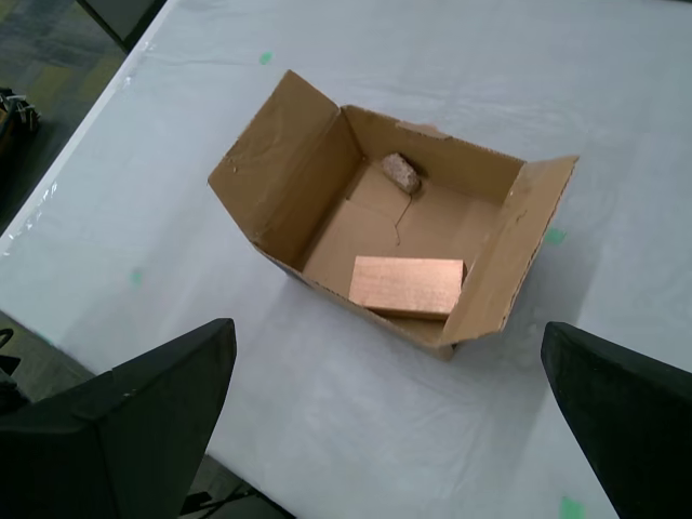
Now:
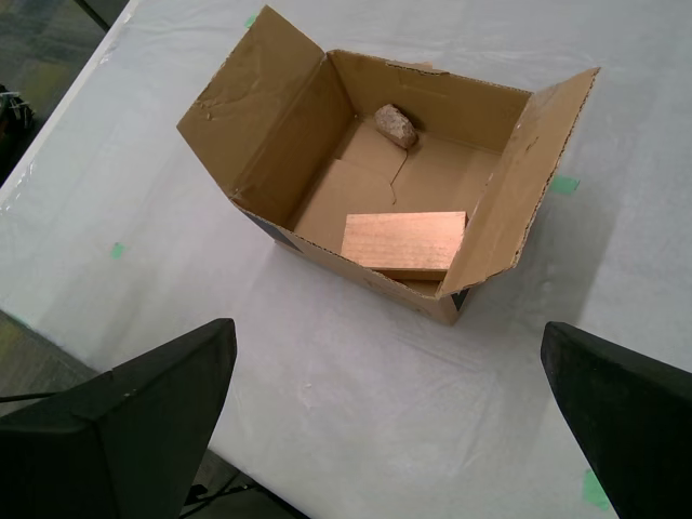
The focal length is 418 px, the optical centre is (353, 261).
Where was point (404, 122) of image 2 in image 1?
[410, 172]
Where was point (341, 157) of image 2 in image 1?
[349, 197]
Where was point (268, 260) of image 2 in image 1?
[281, 291]
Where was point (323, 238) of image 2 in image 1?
[332, 274]
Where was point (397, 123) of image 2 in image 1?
[403, 173]
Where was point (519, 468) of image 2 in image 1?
[504, 493]
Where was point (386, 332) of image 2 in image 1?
[388, 364]
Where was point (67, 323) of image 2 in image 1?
[88, 342]
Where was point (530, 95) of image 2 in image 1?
[522, 164]
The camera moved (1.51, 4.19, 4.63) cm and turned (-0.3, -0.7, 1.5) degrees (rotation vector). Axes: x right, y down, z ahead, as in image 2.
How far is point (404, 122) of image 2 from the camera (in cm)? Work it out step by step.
In image 1: (410, 172)
Lens distortion: small
With the camera's turn undone = (410, 172) rotated by (0.3, 0.7, -1.5) degrees = (413, 168)
Disparity in y = 168 - 122 = 46 px
Pixels from centre = 168 - 261 = -93 px
Depth = (focal length * move down - pixels from centre * move ahead) / disparity = (418 * 4.19 - (-93) * 4.63) / 46 = (1751.42 - (-430.59)) / 46 = 2182.01 / 46 = 47.4 cm
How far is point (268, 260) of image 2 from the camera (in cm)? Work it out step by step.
In image 1: (281, 291)
Lens distortion: small
With the camera's turn undone = (281, 291) rotated by (0.3, 0.7, -1.5) degrees = (287, 291)
Disparity in y = 291 - 260 = 31 px
Pixels from centre = 291 - 261 = 30 px
Depth = (focal length * move down - pixels from centre * move ahead) / disparity = (418 * 4.19 - 30 * 4.63) / 31 = (1751.42 - 138.9) / 31 = 1612.52 / 31 = 52.0 cm
